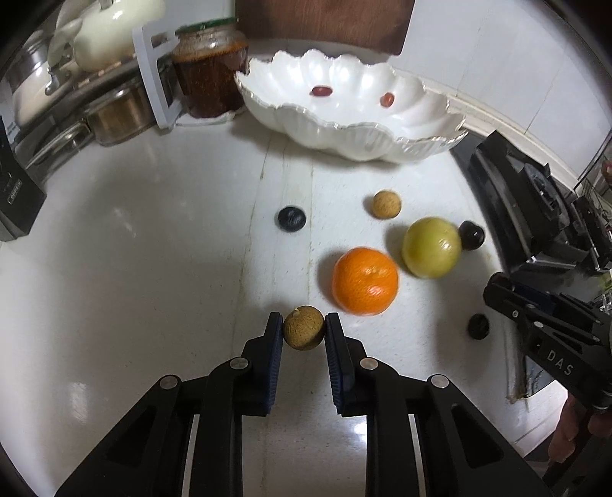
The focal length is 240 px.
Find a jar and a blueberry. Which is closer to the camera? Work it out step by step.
Jar: pixel (201, 83), depth ≈ 21.2 cm
Blueberry: pixel (292, 218), depth ≈ 17.9 cm
Compare the depths: 17.9 < 21.2
Answer: blueberry
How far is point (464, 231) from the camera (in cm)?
18.3
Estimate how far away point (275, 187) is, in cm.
20.9
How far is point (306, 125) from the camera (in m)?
0.170
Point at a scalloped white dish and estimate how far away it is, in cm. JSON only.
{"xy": [319, 128], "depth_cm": 16.8}
